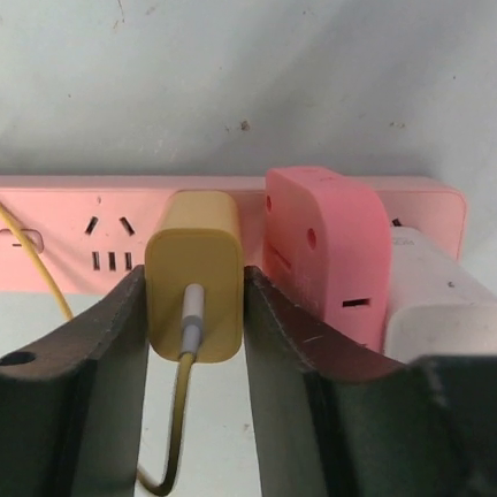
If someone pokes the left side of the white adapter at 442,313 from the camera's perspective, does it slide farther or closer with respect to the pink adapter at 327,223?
farther
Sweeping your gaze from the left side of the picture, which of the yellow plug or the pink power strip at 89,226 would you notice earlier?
the pink power strip
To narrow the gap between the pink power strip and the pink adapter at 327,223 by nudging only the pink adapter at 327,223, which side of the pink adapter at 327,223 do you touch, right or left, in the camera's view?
right
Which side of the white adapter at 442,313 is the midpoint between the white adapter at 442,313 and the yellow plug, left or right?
left
